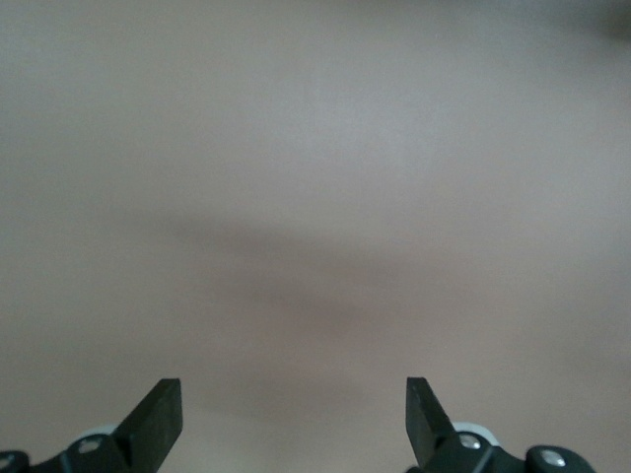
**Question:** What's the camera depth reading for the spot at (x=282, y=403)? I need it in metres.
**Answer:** 0.601

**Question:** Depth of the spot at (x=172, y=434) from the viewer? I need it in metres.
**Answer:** 0.143

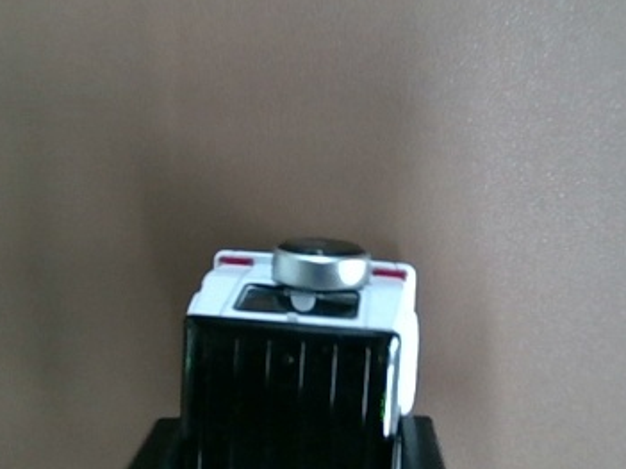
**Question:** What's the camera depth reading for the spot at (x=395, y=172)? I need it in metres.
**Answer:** 0.172

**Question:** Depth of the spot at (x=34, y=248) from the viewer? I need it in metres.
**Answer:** 0.186

